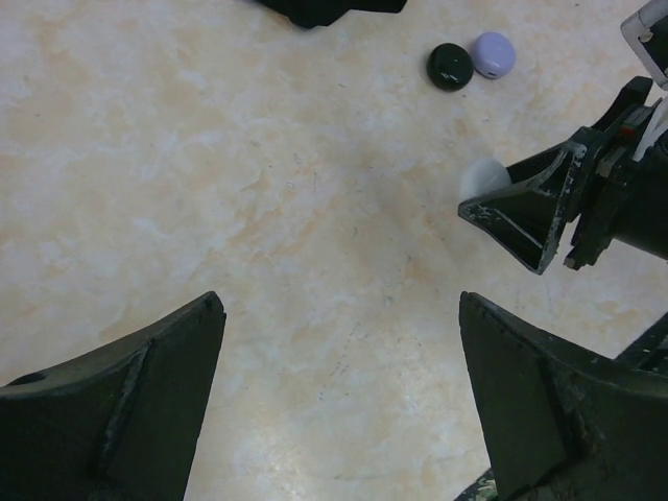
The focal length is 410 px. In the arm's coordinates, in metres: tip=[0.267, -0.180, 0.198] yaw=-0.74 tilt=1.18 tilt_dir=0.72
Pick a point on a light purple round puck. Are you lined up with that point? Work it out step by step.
Light purple round puck: at (493, 54)
Going straight down, the gripper lands at: (282, 340)
Gap right in the picture ≈ 0.202 m
Gap up in the picture ≈ 0.292 m
Picture right, in the arm's axes = (cos(yaw), sin(yaw)) = (cos(-0.74), sin(-0.74)) = (0.738, -0.674)
Picture up, in the arm's axes = (-sin(yaw), cos(yaw)) = (0.674, 0.738)
Move = gap right * picture right + gap up * picture up = 0.202 * (0.738, -0.674) + 0.292 * (0.674, 0.738) = (0.346, 0.079) m
Target = tip + move = (0.267, -0.180) + (0.346, 0.079) = (0.613, -0.101) m
Distance to move = sqrt(0.346^2 + 0.079^2) = 0.355 m
Lined up (within 0.02 m)? 0.355 >= 0.02, so no
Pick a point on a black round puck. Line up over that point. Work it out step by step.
Black round puck: at (449, 65)
Going straight down, the gripper lands at: (282, 340)
Gap right in the picture ≈ 0.149 m
Gap up in the picture ≈ 0.267 m
Picture right, in the arm's axes = (cos(yaw), sin(yaw)) = (cos(-0.74), sin(-0.74)) = (0.738, -0.674)
Picture up, in the arm's axes = (-sin(yaw), cos(yaw)) = (0.674, 0.738)
Move = gap right * picture right + gap up * picture up = 0.149 * (0.738, -0.674) + 0.267 * (0.674, 0.738) = (0.290, 0.097) m
Target = tip + move = (0.267, -0.180) + (0.290, 0.097) = (0.557, -0.083) m
Distance to move = sqrt(0.290^2 + 0.097^2) = 0.306 m
Lined up to begin with (within 0.02 m)? 0.306 >= 0.02, so no
